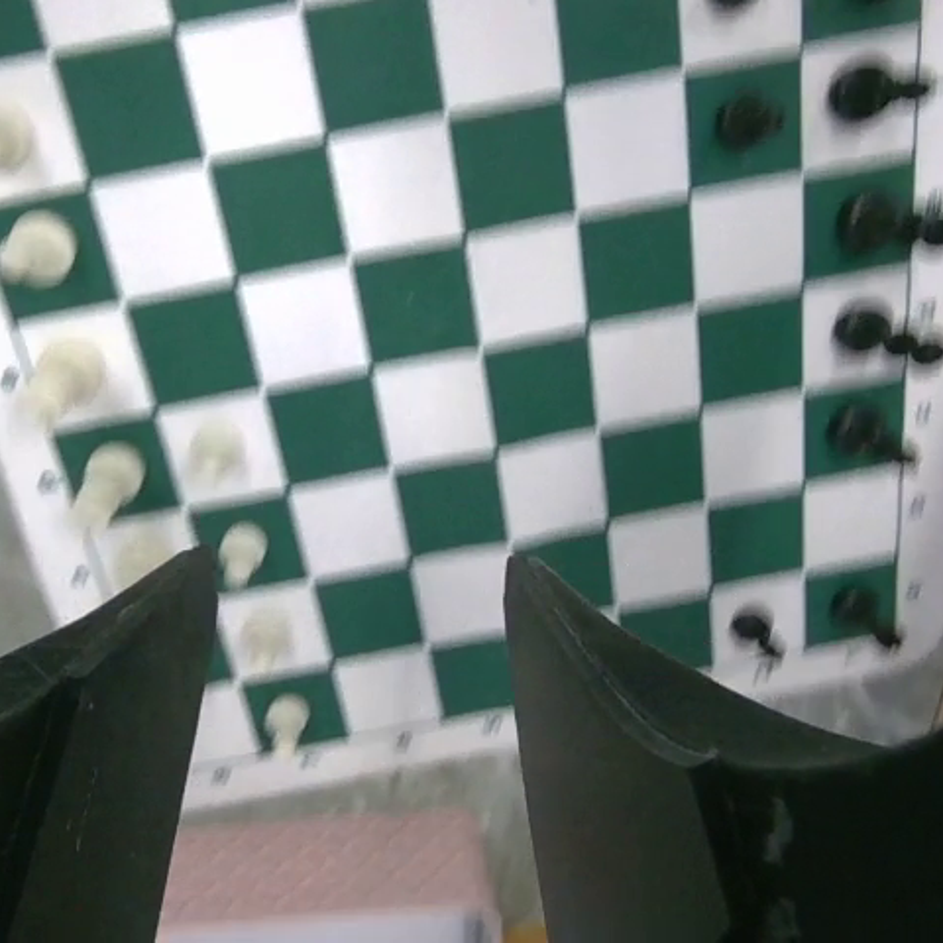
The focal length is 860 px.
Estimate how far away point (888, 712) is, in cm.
35.6
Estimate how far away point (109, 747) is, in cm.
9.3
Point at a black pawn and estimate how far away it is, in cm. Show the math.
Position in the image: (745, 118)
Endpoints: (717, 137), (773, 105)
Apparent size = √((773 - 717)² + (137 - 105)²) = 64 px
Physical size ≈ 1.9 cm
Depth = focal length · physical size / apparent size = 860 · 1.9 / 64 = 25.5 cm
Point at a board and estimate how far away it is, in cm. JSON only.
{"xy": [439, 266], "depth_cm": 27.6}
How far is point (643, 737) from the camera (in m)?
0.07
